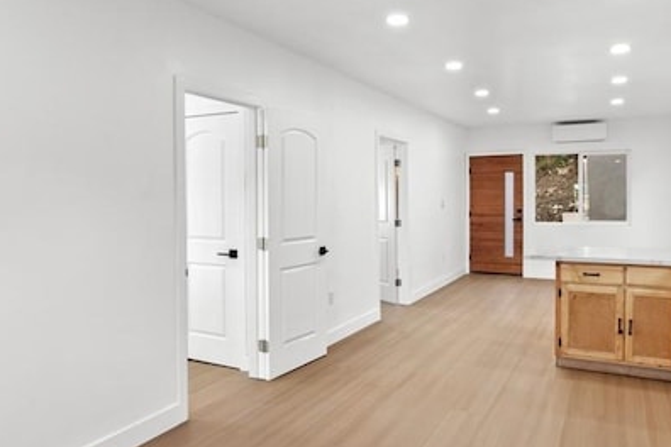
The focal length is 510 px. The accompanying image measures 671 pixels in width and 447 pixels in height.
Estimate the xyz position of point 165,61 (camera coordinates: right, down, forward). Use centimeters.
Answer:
(-96, -93, 299)

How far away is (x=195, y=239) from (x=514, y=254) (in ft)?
18.4

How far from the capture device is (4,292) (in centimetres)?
234

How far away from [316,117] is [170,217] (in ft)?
5.40

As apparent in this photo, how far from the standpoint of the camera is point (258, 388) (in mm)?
3679

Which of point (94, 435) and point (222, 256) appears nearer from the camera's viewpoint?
point (94, 435)

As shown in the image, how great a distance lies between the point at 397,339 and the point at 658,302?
2.24 m

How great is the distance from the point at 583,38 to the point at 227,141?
8.96 feet

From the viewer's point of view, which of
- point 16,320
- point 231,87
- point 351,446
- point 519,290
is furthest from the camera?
point 519,290

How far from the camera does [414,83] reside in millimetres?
5004

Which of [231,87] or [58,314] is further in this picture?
[231,87]

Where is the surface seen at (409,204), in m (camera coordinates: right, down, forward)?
(0.92, -0.25, 6.19)

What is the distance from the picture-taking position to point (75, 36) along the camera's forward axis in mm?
2548

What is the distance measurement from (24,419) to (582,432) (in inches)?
110

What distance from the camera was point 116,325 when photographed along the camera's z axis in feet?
9.15

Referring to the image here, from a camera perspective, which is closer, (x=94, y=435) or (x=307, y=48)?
(x=94, y=435)

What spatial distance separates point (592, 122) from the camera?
717cm

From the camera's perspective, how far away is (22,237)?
2389 mm

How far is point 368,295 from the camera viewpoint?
528cm

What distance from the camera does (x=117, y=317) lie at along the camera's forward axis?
2.80 meters

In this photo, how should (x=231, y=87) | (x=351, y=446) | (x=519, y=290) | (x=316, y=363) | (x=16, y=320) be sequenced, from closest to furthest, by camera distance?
1. (x=16, y=320)
2. (x=351, y=446)
3. (x=231, y=87)
4. (x=316, y=363)
5. (x=519, y=290)

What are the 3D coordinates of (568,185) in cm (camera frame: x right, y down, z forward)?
(366, -60, 762)

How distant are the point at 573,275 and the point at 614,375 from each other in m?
0.80
